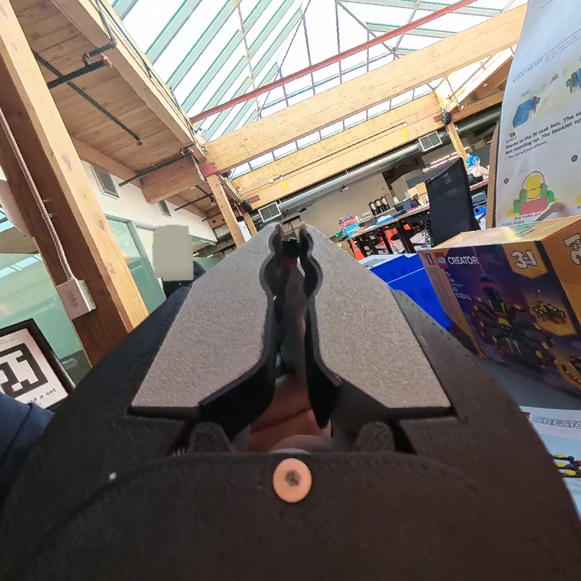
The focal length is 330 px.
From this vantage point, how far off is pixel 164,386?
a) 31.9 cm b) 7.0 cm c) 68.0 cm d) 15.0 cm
b
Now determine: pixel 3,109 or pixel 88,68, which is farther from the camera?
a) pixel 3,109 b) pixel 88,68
b
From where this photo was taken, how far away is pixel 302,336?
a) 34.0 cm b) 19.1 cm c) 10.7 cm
b
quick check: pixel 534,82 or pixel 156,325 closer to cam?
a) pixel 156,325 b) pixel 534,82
a
